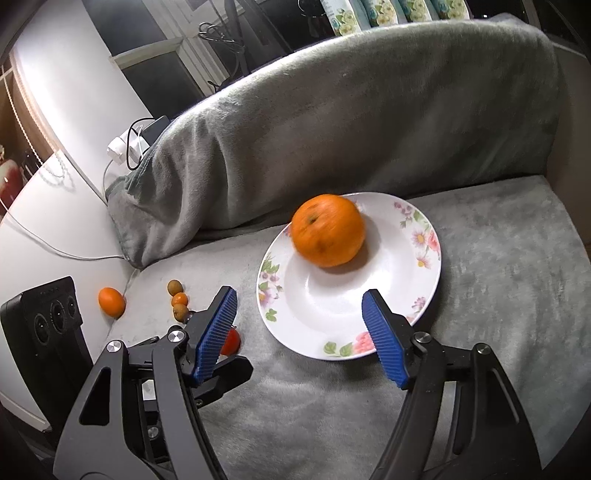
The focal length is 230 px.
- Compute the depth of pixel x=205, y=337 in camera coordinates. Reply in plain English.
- Roughly 7.6 cm.
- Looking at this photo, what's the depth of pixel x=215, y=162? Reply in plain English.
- Around 26.4 cm.
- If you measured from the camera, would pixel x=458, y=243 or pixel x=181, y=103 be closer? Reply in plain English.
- Looks like pixel x=458, y=243.
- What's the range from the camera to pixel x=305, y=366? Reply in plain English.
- Close to 18.1 cm.
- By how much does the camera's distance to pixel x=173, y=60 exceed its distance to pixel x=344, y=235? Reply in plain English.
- By about 48.8 cm.
